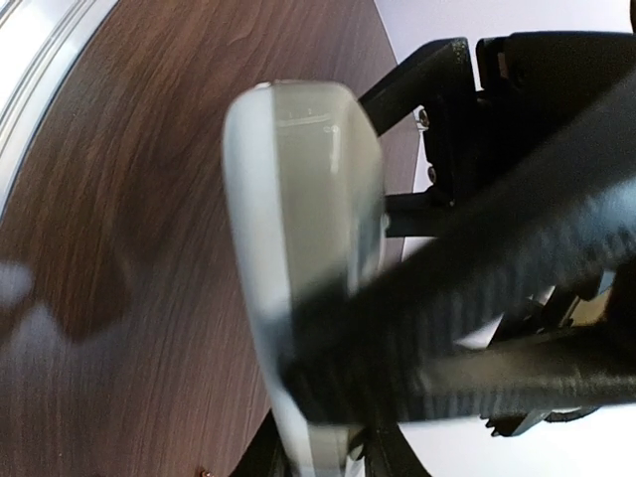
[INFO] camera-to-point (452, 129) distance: 3.9 inches
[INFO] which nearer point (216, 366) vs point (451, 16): Point (216, 366)
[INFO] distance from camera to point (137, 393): 6.8 inches
